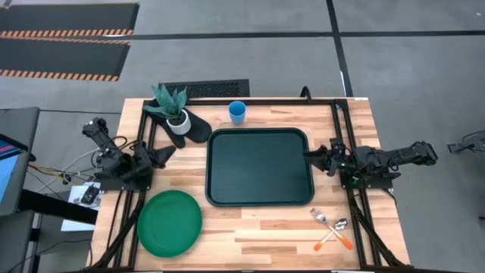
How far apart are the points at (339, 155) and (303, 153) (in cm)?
12.6
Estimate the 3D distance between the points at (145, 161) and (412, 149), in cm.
92.2
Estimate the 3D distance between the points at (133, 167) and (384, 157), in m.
0.873
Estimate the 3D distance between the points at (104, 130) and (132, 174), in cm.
29.1
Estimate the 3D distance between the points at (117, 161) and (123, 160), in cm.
2.6
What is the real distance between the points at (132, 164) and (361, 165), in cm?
77.1
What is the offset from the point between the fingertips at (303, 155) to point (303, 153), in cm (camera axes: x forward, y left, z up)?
2.5, -0.6, 0.4
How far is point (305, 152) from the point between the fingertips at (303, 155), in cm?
2.7
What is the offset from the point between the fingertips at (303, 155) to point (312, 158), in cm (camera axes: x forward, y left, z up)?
-3.9, -2.2, -0.8
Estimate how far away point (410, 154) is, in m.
0.855
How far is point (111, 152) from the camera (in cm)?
77.5
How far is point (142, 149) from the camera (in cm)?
76.6
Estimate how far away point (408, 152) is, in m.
0.858
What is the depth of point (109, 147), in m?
0.882
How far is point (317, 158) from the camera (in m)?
0.833
